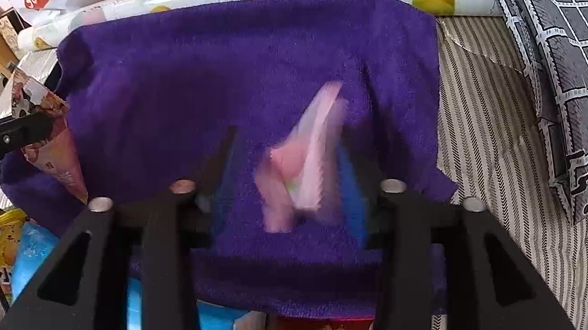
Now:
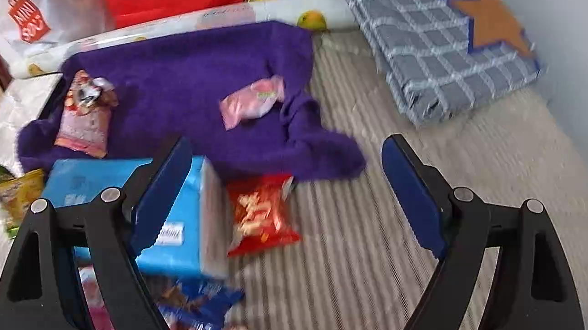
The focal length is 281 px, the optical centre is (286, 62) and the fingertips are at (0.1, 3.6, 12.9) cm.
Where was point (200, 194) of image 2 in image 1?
out of view
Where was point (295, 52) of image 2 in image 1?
[413, 56]
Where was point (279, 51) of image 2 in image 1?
[386, 48]
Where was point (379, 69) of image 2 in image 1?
[539, 109]
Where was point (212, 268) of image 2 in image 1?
out of view
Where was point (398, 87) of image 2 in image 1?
[562, 152]
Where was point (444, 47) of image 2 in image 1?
out of view
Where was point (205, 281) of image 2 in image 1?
out of view
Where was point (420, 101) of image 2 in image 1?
[587, 185]
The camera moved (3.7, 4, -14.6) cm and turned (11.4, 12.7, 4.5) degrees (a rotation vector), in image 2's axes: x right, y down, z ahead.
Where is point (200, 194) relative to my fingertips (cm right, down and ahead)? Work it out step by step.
Match in image 1: out of view, so can't triangulate
Estimated depth ≈ 16.3 cm
Right of the camera ≈ -5.6 cm
Down from the camera ≈ 8.6 cm
From the fingertips = (right, down, depth) - fingertips = (-5.6, 8.6, 16.3) - (0.1, 3.6, 12.9) = (-5.7, 5.0, 3.4) cm
Between the fingers? no
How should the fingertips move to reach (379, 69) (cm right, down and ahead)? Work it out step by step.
Match in image 1: (539, 109)
Lens distortion: too large to triangulate
Estimated depth ≈ 30.2 cm
Right of the camera ≈ 10.4 cm
Down from the camera ≈ 0.7 cm
From the fingertips = (right, down, depth) - fingertips = (10.4, 0.7, 30.2) - (0.1, 3.6, 12.9) = (10.3, -2.9, 17.3) cm
Between the fingers? no
